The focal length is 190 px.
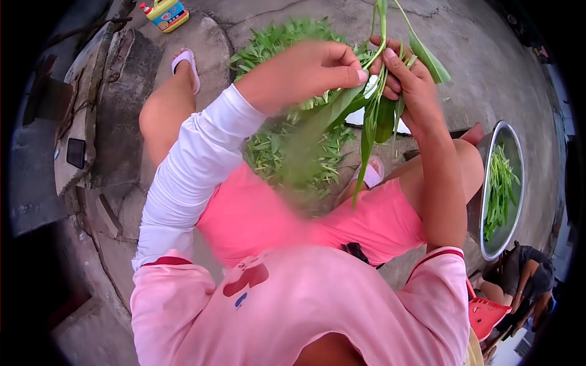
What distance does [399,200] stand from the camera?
1.021 feet

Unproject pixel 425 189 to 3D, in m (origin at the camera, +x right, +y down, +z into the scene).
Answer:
(0.203, 0.008, 0.236)

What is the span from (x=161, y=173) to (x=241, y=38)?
67.7cm

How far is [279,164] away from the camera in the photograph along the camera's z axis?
0.612 m

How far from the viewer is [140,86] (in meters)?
0.440

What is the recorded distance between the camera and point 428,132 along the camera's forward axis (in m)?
0.173

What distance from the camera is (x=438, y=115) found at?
0.152 metres

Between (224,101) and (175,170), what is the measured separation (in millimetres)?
89

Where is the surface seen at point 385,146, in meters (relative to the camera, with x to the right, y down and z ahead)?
(0.338, -0.140, 0.620)

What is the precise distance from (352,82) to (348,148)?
1.611 feet

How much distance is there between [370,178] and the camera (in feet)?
1.870

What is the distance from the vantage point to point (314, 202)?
2.090ft

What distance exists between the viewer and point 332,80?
13.8 centimetres

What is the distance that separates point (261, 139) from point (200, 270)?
490 millimetres

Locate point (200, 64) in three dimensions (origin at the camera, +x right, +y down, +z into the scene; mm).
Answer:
(-336, -432, 510)

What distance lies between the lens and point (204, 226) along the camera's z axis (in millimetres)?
288
